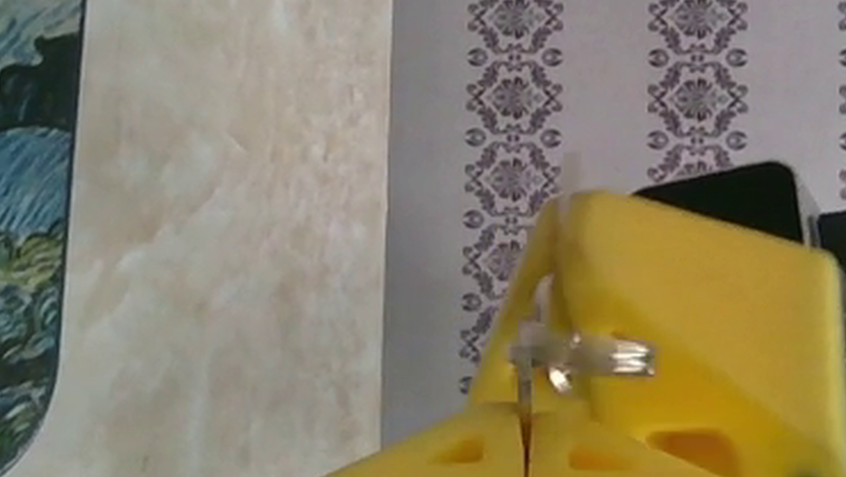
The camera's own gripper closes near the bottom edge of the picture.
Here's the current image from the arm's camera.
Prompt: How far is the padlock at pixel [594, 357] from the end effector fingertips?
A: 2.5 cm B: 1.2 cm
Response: B

